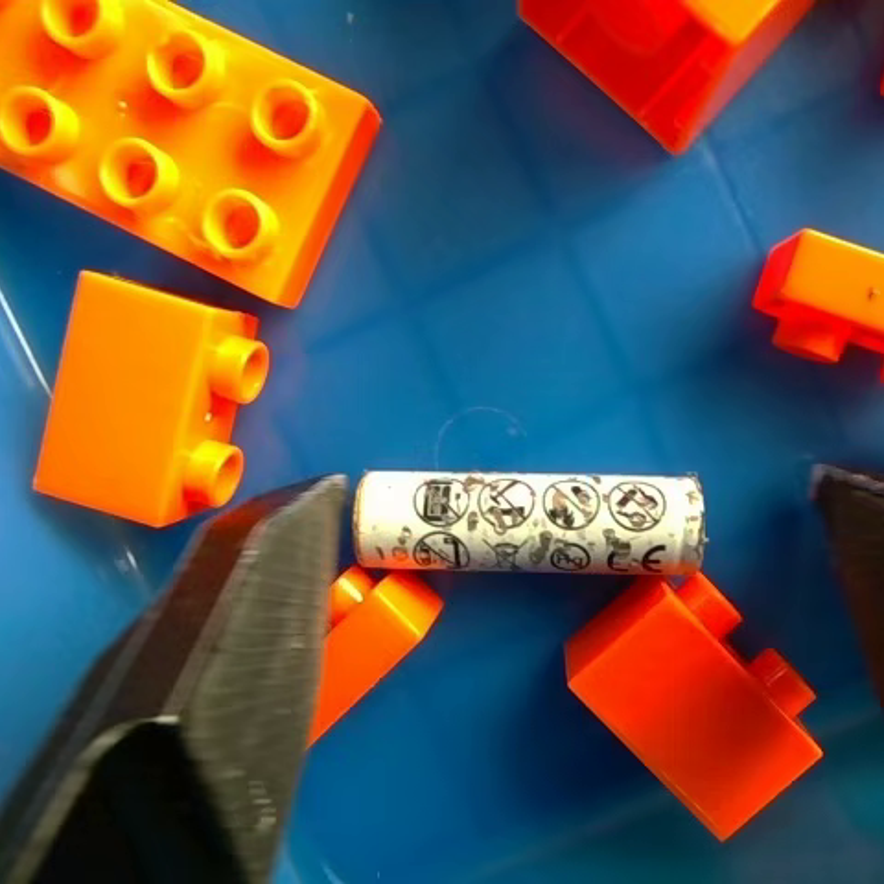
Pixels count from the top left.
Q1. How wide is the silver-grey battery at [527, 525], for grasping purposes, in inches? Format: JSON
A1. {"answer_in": 0.5}

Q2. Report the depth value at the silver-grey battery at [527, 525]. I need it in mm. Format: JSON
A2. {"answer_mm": 97}

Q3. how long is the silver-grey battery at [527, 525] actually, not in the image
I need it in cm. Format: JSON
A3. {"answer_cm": 4.7}

